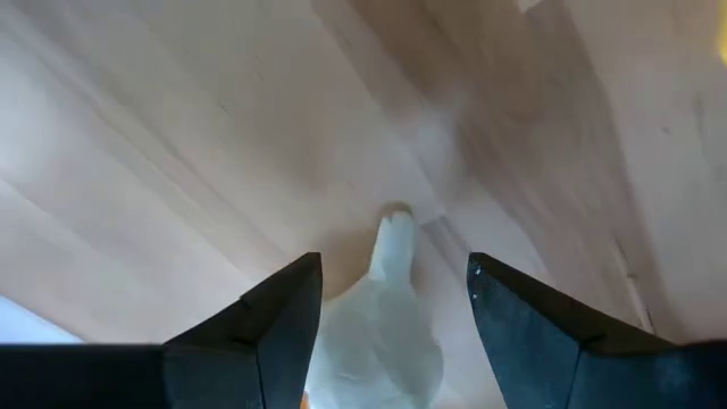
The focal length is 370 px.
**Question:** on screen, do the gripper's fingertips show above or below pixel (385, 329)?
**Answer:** above

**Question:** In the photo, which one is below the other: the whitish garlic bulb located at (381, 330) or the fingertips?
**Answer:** the whitish garlic bulb located at (381, 330)

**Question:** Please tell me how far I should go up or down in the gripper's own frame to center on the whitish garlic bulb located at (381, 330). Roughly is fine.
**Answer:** 0.03 meters down

